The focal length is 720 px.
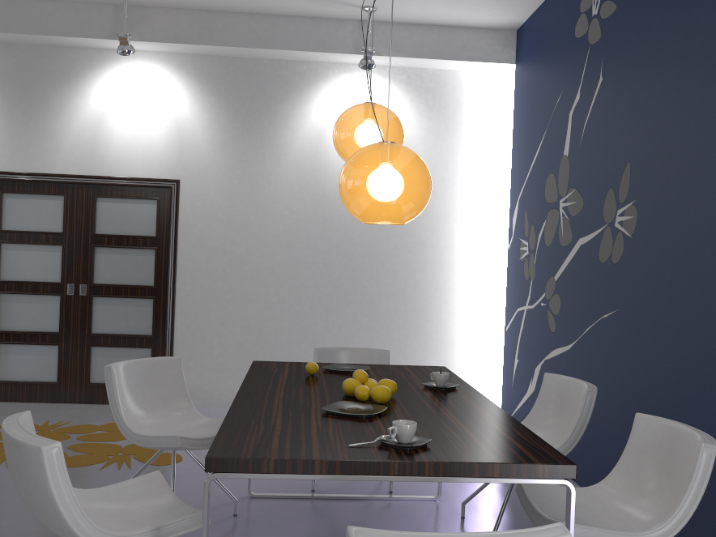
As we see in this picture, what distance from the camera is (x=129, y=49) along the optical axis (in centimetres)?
587

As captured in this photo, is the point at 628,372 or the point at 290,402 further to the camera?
the point at 628,372

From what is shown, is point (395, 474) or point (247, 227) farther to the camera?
point (247, 227)

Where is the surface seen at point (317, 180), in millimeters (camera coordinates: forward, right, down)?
(6592, -368, -810)

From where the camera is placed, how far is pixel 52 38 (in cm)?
617

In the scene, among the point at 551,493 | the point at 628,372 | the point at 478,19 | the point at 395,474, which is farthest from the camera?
the point at 478,19

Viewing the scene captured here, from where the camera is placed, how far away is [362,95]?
6.62 meters

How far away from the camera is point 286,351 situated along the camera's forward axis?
659 cm

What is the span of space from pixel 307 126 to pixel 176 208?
140 cm

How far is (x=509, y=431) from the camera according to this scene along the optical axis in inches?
103

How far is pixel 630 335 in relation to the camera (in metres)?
3.98

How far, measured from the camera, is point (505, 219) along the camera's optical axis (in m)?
6.73

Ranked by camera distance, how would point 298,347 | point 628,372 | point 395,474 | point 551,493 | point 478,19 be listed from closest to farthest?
point 395,474 < point 551,493 < point 628,372 < point 478,19 < point 298,347

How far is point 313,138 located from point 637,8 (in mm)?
3234

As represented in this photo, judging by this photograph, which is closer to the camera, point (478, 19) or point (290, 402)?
point (290, 402)

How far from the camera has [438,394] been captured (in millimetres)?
3292

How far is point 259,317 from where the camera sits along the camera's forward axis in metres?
6.56

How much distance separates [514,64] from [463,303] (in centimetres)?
221

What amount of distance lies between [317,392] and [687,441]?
151 cm

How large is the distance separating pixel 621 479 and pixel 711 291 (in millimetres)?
956

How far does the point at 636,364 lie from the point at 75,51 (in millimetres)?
5354

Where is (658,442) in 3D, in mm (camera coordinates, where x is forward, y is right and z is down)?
(2827, 1181, 684)

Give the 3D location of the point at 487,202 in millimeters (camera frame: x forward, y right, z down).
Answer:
(6716, 1207, -620)
